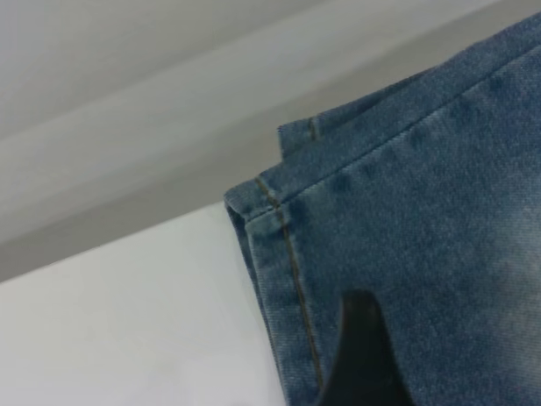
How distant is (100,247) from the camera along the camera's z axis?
0.259m

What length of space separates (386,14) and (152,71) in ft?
0.385

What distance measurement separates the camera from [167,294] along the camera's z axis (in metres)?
0.246

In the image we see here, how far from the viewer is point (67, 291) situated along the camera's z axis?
0.838 feet

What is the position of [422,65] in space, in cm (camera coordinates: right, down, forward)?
(7.5, -6.8, 26.7)

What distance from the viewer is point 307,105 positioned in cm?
27.8

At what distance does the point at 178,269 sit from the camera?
0.249 meters

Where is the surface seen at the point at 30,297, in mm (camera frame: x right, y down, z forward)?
(-114, 45, 258)

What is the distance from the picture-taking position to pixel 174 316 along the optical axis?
243 millimetres

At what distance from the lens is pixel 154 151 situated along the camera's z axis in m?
0.293

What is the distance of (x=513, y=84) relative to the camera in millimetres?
225

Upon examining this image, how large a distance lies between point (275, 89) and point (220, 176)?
54 millimetres

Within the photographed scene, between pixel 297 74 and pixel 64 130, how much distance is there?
0.122 m

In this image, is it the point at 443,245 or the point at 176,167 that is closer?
the point at 443,245

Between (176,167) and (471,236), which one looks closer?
(471,236)

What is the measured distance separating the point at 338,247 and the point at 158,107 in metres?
0.123

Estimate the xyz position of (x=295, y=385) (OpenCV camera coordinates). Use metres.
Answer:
(0.010, 0.075, 0.219)

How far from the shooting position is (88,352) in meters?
0.245

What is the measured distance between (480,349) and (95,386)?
0.164m

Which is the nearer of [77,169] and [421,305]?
[421,305]

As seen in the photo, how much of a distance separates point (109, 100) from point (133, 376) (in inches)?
5.21
